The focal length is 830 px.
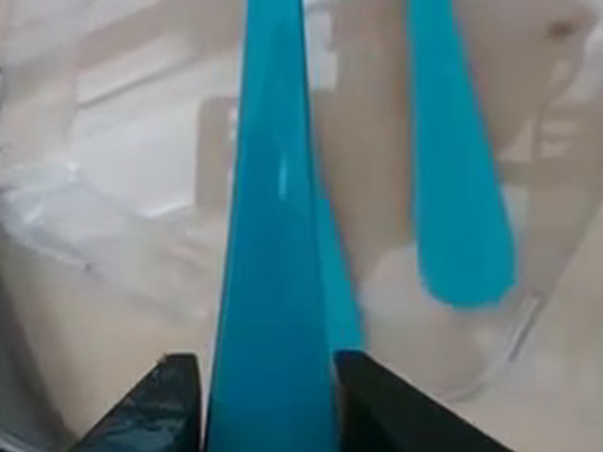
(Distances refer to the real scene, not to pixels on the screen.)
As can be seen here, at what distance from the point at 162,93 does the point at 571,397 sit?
0.12 meters

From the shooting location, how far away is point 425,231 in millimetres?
199

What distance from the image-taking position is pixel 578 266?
20.2cm

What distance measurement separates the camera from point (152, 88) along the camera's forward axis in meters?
0.20

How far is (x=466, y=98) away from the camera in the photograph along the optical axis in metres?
0.19

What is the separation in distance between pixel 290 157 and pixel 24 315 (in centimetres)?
14.8

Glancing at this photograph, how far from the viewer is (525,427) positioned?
21.2 centimetres

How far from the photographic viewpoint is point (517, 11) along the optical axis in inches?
7.51

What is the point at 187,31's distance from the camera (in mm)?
198

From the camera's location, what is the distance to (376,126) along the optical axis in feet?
0.65

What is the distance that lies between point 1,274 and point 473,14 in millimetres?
135

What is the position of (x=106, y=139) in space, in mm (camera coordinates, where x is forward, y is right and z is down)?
(206, -50, -22)

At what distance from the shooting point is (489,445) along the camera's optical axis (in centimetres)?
8.0

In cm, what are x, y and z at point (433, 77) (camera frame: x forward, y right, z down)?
(19.3, 2.8, -3.3)

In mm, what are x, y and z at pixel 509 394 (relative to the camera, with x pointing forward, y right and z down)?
(211, 50, 41)

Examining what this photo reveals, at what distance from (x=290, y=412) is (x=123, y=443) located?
21 millimetres

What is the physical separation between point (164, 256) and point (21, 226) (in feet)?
0.13
